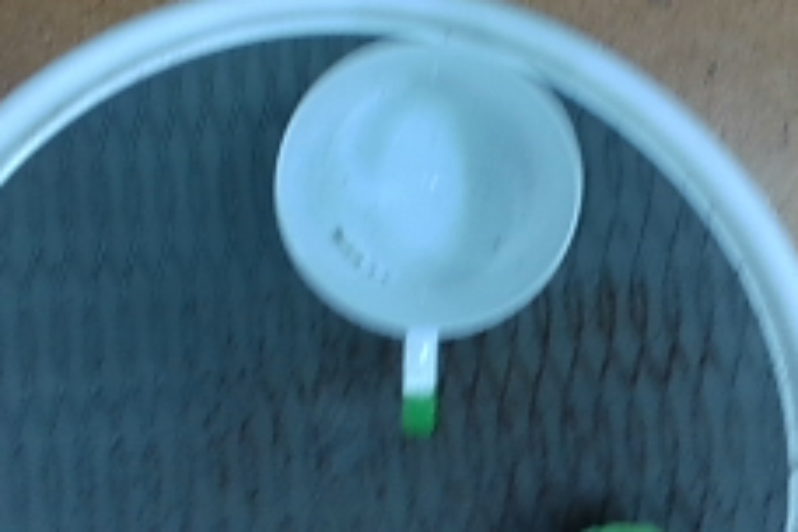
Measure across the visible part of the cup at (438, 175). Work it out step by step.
True size ~ 7.3 cm
Endpoints: (313, 289), (539, 85)
Apparent size = sqrt((539 - 313)**2 + (289 - 85)**2) = 304 px
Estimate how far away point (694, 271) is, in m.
0.33
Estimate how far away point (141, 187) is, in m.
0.33
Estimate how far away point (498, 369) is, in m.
0.33
